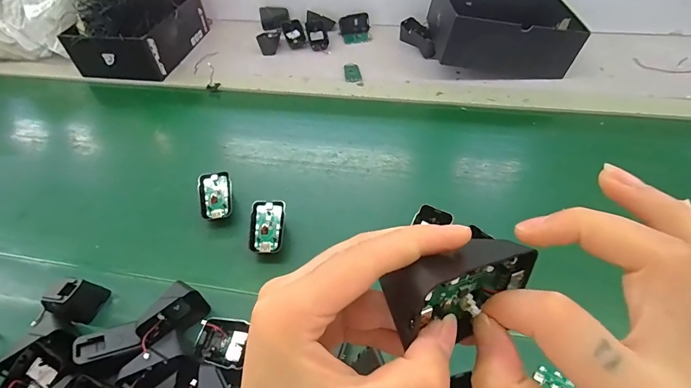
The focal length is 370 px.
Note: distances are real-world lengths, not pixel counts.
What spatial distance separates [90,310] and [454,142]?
0.627 meters

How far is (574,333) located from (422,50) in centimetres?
71.5

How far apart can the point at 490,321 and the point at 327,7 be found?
2.784 feet

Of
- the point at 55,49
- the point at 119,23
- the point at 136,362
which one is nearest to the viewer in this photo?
the point at 136,362

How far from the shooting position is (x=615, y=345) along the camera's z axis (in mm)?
122

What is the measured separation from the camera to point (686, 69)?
0.691m

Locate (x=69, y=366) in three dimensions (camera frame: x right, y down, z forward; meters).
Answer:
(-0.272, 0.170, 0.363)

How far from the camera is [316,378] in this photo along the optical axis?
5.45 inches

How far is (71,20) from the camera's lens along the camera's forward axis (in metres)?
0.736

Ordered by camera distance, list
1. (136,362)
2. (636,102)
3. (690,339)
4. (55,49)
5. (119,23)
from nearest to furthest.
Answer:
(690,339) → (136,362) → (636,102) → (119,23) → (55,49)

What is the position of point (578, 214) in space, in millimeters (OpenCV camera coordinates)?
(88, 8, 140)

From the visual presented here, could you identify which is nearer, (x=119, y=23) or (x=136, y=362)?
(x=136, y=362)

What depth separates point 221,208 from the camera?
1.661ft

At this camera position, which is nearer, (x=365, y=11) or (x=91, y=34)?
(x=91, y=34)

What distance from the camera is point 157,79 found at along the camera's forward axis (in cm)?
74.5

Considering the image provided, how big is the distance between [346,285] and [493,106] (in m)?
0.596

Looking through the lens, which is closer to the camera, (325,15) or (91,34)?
(91,34)

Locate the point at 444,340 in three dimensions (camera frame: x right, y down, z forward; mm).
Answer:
(39, 57, 144)

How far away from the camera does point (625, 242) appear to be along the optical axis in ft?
0.424

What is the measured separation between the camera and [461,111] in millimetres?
659

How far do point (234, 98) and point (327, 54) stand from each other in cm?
21.7

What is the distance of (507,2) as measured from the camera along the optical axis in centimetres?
75.1

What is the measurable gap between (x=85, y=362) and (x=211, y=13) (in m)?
0.806
